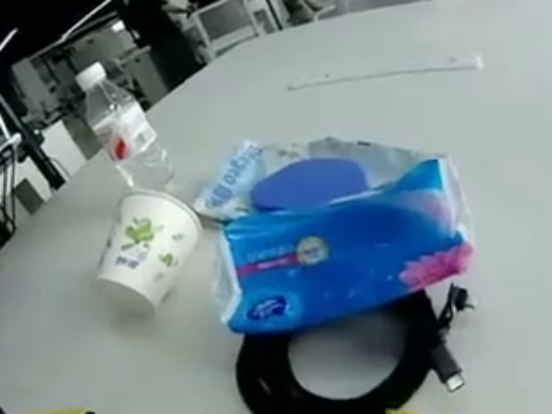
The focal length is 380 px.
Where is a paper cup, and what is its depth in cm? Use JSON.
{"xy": [144, 250], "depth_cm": 26.7}
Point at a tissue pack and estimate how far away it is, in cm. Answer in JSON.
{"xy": [343, 255], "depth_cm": 19.6}
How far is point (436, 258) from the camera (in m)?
0.16
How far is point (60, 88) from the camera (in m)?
4.70
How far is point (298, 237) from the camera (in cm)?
20.8
